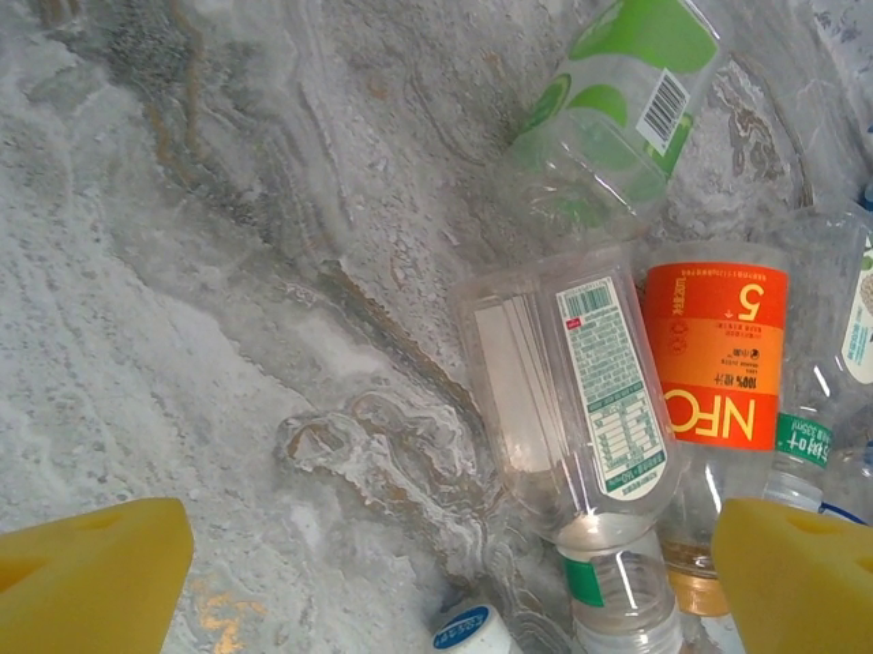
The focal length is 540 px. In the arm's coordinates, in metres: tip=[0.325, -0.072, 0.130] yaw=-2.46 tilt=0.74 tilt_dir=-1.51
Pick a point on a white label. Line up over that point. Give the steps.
White label: at (619, 416)
Where the gripper would land: (302, 460)
Offset right in the image: about 0.094 m
Offset up in the image: about 0.017 m
Image right, in the arm's axes = (cos(yaw), sin(yaw)) = (cos(-2.46), sin(-2.46)) = (-0.777, -0.630)
Image up, in the arm's axes = (-sin(yaw), cos(yaw)) = (0.630, -0.777)
Move = offset right * image right + offset up * image up = 0.094 * (-0.777, -0.630) + 0.017 * (0.630, -0.777) = (-0.062, -0.072) m
New position = tip + move = (0.325, -0.072) + (-0.062, -0.072) = (0.263, -0.144) m
Length of the move = sqrt((-0.062)^2 + (-0.072)^2) = 0.095 m
Lined up already (within 0.02 m)? 0.095 >= 0.02, so no
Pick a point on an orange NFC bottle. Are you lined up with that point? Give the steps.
Orange NFC bottle: at (714, 305)
Where the gripper would land: (302, 460)
Offset right in the image: about 0.152 m
Offset up in the image: about 0.061 m
Image right, in the arm's axes = (cos(yaw), sin(yaw)) = (cos(-2.46), sin(-2.46)) = (-0.777, -0.630)
Image up, in the arm's axes = (-sin(yaw), cos(yaw)) = (0.630, -0.777)
Move = offset right * image right + offset up * image up = 0.152 * (-0.777, -0.630) + 0.061 * (0.630, -0.777) = (-0.080, -0.143) m
New position = tip + move = (0.325, -0.072) + (-0.080, -0.143) = (0.245, -0.215) m
Length of the move = sqrt((-0.080)^2 + (-0.143)^2) = 0.164 m
Lined up (within 0.02 m)? 0.164 >= 0.02, so no
